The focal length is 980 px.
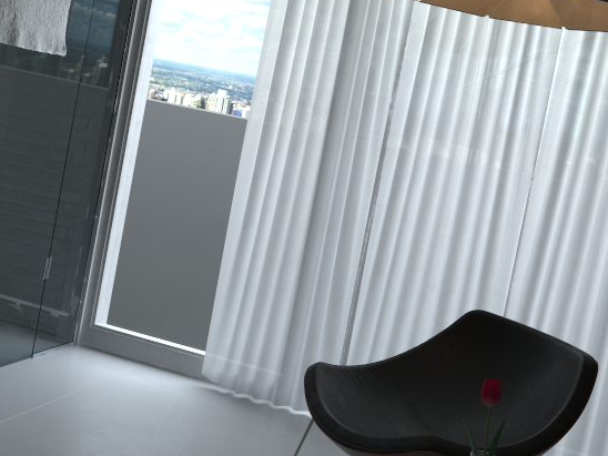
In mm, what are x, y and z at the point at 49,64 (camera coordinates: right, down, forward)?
(-1010, -648, 3865)

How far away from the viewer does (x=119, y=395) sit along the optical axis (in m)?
3.99

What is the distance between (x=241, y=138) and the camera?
4.34m

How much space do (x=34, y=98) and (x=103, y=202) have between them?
2.59 feet

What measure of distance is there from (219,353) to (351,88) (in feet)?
4.18

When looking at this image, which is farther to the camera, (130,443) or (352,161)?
(352,161)

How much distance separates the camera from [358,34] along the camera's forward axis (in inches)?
159

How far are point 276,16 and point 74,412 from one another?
1794 millimetres

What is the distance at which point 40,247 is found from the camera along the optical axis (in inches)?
162

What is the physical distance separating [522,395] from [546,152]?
105 centimetres

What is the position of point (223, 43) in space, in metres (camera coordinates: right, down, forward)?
(-0.36, -0.82, 4.34)

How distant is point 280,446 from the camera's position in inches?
148

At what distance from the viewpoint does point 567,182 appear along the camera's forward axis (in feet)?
12.5

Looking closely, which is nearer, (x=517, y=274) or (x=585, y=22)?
(x=585, y=22)

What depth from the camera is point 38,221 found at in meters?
4.06

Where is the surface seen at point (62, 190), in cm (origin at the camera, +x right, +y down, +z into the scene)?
(-103, -16, 418)

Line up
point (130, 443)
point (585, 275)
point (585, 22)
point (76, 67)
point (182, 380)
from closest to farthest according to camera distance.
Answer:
point (585, 22) < point (130, 443) < point (585, 275) < point (76, 67) < point (182, 380)

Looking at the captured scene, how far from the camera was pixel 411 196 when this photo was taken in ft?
13.1

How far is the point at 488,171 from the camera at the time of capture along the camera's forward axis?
3.87 meters

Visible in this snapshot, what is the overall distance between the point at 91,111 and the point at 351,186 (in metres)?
1.19

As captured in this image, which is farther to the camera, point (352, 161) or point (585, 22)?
point (352, 161)

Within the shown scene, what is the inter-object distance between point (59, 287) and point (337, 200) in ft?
4.25

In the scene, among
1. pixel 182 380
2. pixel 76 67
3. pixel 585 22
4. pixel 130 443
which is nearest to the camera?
pixel 585 22
